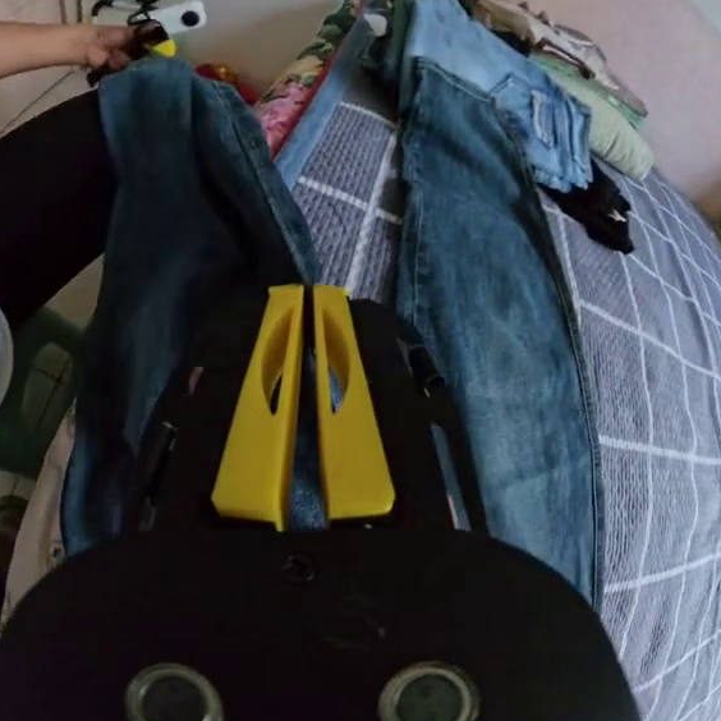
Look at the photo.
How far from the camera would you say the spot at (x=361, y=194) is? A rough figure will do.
37cm

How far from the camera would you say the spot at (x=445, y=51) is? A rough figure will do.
43cm

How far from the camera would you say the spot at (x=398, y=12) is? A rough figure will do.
41cm

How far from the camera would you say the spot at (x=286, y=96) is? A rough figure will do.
41cm

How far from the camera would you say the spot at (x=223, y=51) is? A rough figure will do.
97cm

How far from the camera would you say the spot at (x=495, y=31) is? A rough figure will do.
53cm

